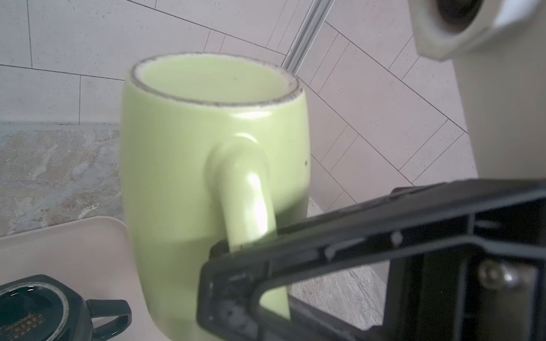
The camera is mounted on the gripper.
(1) Is the distance from the camera to the handle near (245, 192) smaller than the distance from the camera to the dark mug near (18, 338)? Yes or no?
Solution: Yes
(2) Estimate the true distance between the spot at pixel (49, 327) and the dark mug near (18, 338).
Solution: Approximately 14 millimetres
(3) What is the distance between the camera and the spot at pixel (263, 339)?
Solution: Approximately 57 millimetres
